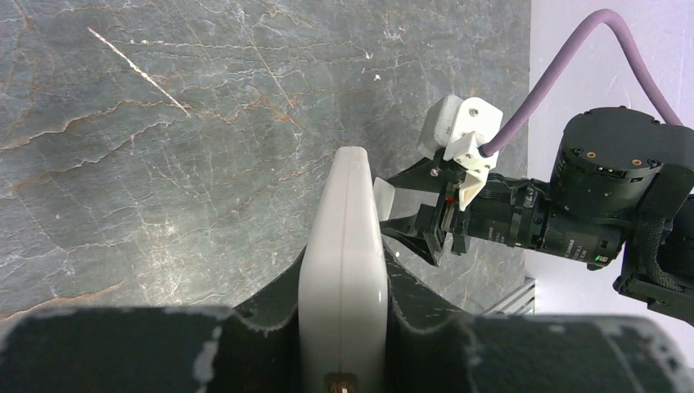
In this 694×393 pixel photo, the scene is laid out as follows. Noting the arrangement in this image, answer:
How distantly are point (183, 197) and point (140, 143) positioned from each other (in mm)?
43

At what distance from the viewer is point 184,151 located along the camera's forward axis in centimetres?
23.9

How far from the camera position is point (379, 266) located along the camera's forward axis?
8.0 cm

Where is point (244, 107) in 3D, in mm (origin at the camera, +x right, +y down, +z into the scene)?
(-83, -68, 269)

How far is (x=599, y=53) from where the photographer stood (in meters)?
0.697

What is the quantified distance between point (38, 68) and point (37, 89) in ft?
0.037

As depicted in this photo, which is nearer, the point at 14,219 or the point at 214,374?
the point at 214,374

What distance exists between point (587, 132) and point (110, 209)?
0.295 meters

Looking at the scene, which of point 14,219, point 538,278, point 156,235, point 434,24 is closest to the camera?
point 14,219

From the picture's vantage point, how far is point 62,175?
7.58 inches

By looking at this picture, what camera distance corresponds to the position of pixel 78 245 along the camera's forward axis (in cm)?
19.9

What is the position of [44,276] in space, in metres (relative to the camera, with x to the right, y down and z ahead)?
(-0.167, 0.043, 0.189)

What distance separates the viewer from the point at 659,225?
220 millimetres

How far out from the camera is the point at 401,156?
1.373 feet

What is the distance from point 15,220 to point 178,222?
3.19 inches

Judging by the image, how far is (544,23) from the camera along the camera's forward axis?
29.60 inches

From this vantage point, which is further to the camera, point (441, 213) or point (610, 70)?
point (610, 70)

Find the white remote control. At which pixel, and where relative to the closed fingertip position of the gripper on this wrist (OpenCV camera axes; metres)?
(344, 213), offset (0.000, -0.015, -0.052)
